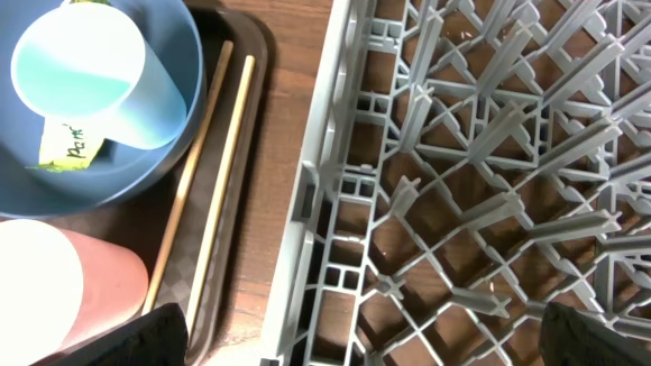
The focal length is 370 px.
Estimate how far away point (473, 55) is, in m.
0.302
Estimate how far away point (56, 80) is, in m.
0.236
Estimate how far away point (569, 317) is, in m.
0.084
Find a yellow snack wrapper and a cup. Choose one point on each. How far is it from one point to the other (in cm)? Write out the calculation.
Yellow snack wrapper: pixel (71, 145), depth ≈ 27.7 cm
Cup: pixel (93, 82), depth ≈ 25.9 cm
Difference across the image ≈ 5.2 cm
Depth difference = 27.7 - 25.9 = 1.8 cm
Straight-line distance = √(difference across the image² + depth difference²) = √(5.2² + 1.8²) = 5.5 cm
